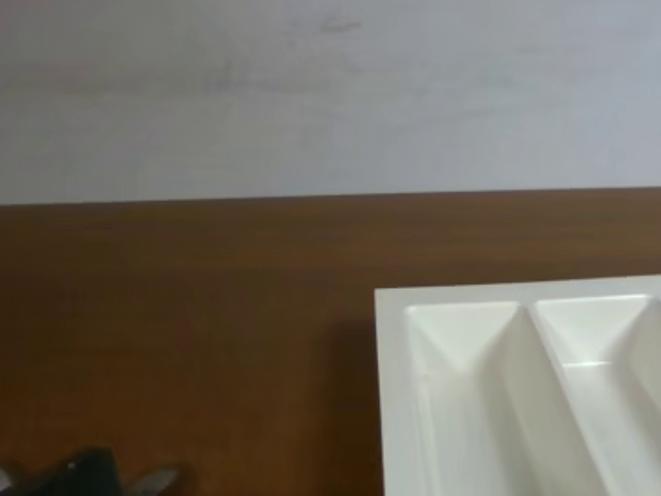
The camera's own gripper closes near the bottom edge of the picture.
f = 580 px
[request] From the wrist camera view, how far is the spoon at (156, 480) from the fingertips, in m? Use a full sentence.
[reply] The spoon at (156, 480) sits 0.25 metres from the gripper's fingertips.
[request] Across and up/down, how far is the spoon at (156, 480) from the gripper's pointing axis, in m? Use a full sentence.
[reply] To center the spoon at (156, 480) on the tool axis, the gripper moves 0.12 metres left and 0.16 metres down.
